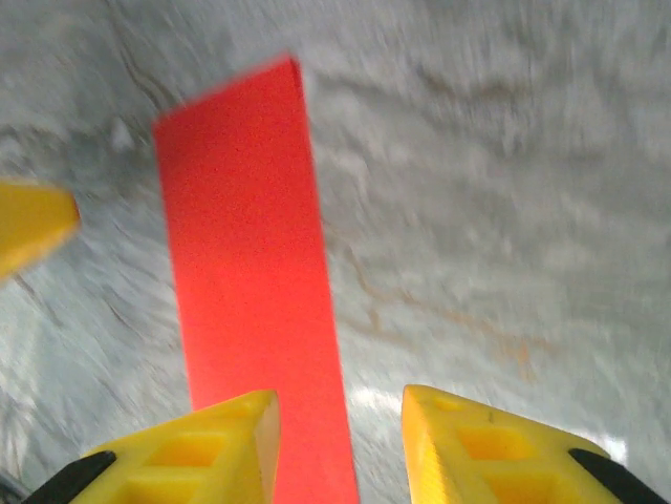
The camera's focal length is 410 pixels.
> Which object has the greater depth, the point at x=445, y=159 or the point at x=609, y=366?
the point at x=445, y=159
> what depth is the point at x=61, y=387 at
12.8 inches
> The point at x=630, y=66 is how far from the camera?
4.1 inches
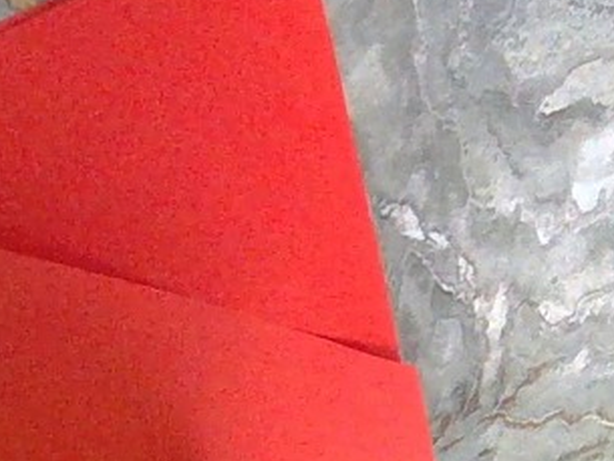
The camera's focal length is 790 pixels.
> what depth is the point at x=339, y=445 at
4.1 inches
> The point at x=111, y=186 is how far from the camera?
2.8 inches
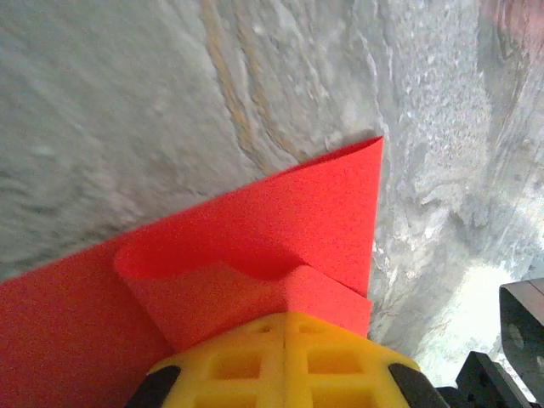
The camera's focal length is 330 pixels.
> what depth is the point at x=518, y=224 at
12.5 inches
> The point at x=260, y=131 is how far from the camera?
2.6 inches
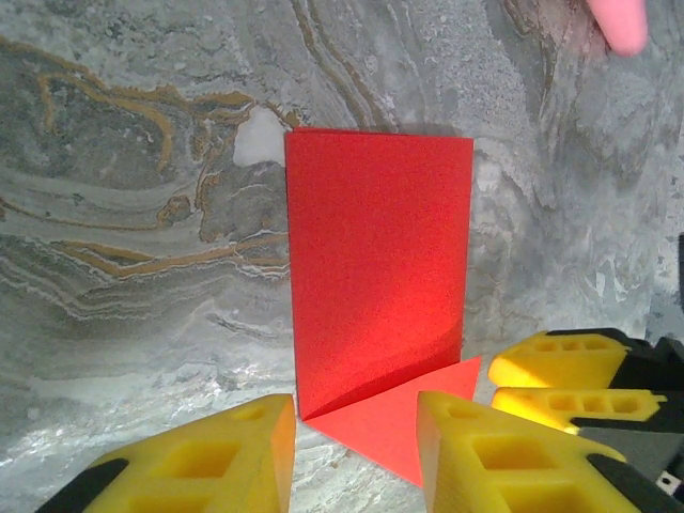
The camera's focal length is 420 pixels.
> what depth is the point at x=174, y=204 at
4.3 inches
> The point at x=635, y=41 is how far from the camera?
11.2 inches
